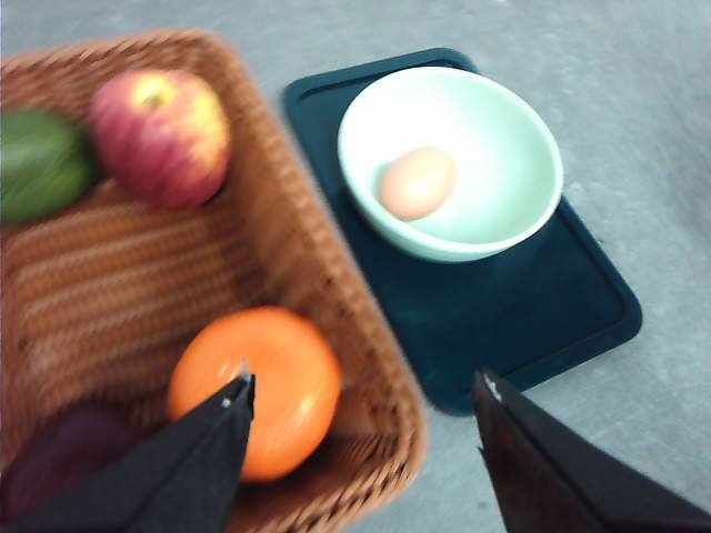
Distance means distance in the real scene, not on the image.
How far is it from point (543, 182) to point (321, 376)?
0.192 m

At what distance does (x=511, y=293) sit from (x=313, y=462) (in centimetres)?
17.0

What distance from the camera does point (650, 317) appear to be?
0.350 metres

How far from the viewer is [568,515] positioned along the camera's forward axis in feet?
0.264

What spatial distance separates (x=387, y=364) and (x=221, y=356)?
2.97 inches

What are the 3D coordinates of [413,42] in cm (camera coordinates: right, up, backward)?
(3.8, 19.3, -43.7)

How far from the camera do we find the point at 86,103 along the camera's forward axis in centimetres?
31.2

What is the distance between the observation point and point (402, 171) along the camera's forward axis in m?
0.347

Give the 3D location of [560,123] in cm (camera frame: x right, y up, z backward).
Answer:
(15.8, 11.8, -42.1)

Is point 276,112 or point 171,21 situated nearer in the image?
point 276,112

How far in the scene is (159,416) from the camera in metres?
0.263

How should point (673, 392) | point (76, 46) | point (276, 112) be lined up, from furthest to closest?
point (276, 112)
point (673, 392)
point (76, 46)

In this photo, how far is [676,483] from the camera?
0.987ft

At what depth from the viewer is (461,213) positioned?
0.353 meters

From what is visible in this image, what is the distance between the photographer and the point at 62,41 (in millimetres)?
376

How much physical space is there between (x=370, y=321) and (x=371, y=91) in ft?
0.524

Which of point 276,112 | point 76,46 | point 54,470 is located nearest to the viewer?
point 54,470

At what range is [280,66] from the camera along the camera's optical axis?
0.400 metres

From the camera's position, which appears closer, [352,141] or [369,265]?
[352,141]

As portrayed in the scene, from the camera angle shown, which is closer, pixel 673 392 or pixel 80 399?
pixel 80 399

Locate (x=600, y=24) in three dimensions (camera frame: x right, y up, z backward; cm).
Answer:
(22.1, 23.2, -48.7)

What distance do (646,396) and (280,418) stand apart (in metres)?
0.240

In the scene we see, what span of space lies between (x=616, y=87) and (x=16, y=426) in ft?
1.637
